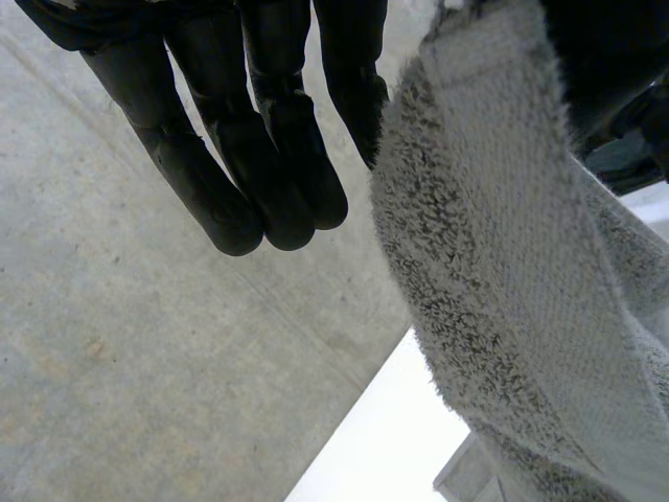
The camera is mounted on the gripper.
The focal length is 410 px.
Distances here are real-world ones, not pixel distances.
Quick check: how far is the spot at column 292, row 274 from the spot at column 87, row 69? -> 0.492 metres
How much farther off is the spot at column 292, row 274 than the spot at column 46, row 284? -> 0.163 metres
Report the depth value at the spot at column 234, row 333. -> 0.721 metres
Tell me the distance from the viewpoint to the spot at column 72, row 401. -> 0.612 metres
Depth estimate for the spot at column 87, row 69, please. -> 0.681 metres
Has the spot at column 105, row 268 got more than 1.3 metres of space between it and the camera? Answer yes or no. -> no
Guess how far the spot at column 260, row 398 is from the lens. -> 0.725 metres
